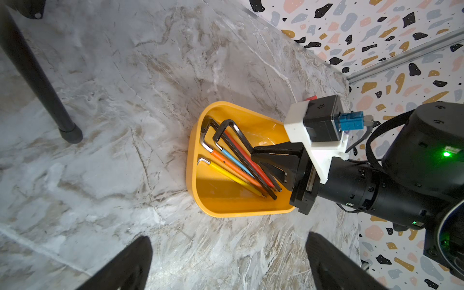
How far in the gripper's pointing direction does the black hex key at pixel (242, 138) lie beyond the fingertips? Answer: 19.6 cm
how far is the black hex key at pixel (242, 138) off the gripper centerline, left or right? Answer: right: 2.3 cm
